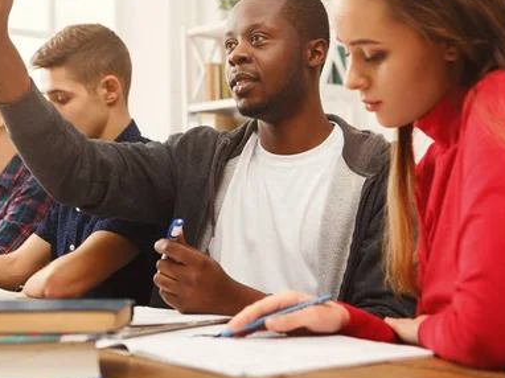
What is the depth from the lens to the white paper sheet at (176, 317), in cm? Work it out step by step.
Opposite edges: (132, 316), (230, 316)
Physical size parallel to the image plane ≈ 13.0 cm
Apparent size = 230 - 132 = 98 px
Focal length ≈ 850 px
Depth = focal length * physical size / apparent size = 850 * 13.0 / 98 = 112.8 cm
